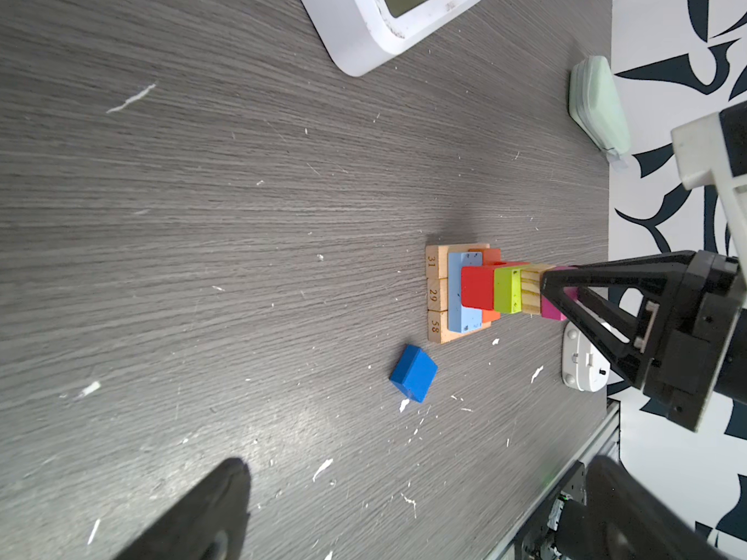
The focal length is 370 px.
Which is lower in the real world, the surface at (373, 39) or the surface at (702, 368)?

surface at (373, 39)

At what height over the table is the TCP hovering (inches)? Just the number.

5.3

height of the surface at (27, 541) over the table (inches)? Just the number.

0.0

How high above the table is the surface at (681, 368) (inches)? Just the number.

6.9

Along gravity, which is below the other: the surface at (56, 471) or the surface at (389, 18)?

surface at (56, 471)

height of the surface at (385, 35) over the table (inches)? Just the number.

1.9

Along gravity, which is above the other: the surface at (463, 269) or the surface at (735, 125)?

surface at (735, 125)

